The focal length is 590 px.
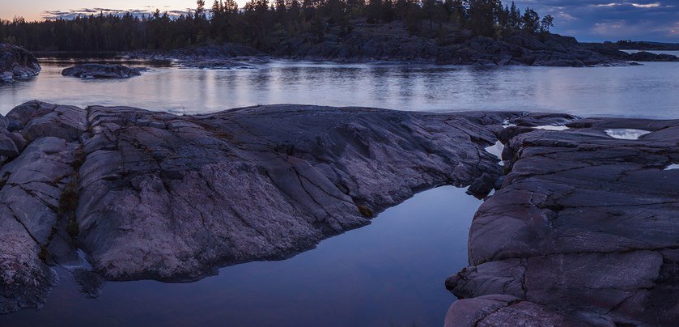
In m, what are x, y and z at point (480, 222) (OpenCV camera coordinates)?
(2.59, 1.11, 11.83)

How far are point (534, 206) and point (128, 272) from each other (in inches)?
292

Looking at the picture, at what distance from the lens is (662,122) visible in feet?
76.0

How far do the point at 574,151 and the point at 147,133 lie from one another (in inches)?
415

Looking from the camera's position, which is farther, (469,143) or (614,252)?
(469,143)

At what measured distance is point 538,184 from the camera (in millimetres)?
12784

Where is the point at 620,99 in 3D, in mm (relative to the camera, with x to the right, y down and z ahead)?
(22459, -5228, 52507)

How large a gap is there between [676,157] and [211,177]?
10166 millimetres

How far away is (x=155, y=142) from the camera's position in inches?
561

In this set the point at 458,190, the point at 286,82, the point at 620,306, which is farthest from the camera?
the point at 286,82

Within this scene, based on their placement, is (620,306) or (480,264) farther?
(480,264)

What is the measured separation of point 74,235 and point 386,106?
111 feet

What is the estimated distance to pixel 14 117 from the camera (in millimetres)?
22926

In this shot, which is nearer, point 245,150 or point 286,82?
point 245,150

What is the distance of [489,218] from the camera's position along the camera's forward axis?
38.5ft

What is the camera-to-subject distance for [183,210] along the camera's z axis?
11.4 m

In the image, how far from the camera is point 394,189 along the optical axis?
16285 millimetres

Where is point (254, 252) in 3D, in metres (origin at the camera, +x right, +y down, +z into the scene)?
(-1.65, 1.69, 11.15)

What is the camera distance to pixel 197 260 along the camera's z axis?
1046cm

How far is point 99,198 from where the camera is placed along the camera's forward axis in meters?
11.3

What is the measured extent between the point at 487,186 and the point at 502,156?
5.48 metres

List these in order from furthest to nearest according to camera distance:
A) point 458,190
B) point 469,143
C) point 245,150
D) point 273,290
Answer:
point 469,143 > point 458,190 > point 245,150 > point 273,290

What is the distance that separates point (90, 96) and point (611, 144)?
1582 inches
